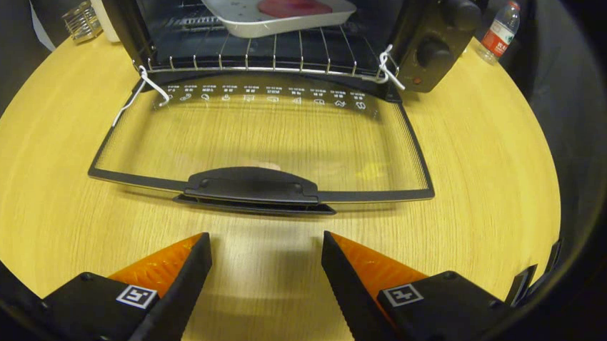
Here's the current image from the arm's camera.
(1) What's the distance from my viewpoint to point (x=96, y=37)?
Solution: 9.5 inches.
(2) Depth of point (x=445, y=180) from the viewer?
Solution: 7.5 inches.
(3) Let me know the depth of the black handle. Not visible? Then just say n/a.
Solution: 5.0 inches.
